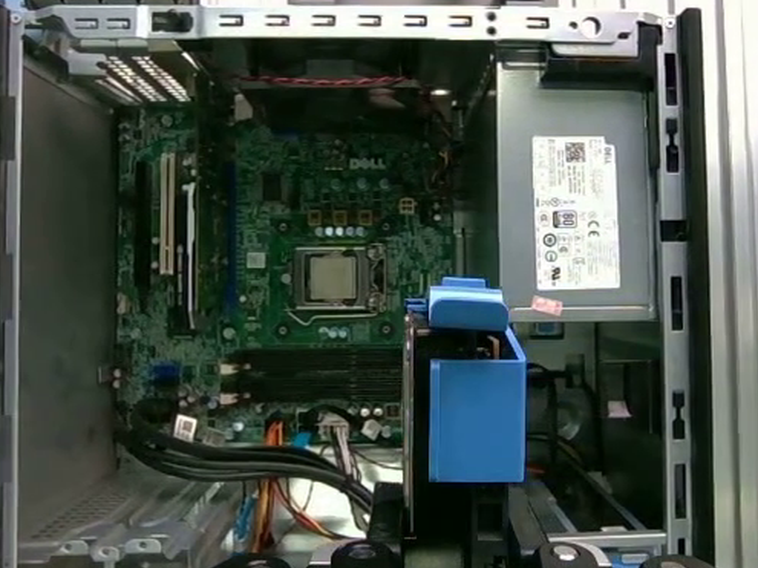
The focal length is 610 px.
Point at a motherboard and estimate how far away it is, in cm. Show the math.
Pixel: (274, 250)
Edge pixels: (118, 273), (439, 277)
Span in pixels = √((439 - 118)² + (277 - 273)²) = 321 px
Actual span ≈ 23.1 cm
Depth = focal length · actual span / span in pixels = 610 · 23.1 / 321 = 43.9 cm
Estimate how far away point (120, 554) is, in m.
0.290
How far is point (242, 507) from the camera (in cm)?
38.2
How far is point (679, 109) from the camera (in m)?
0.300
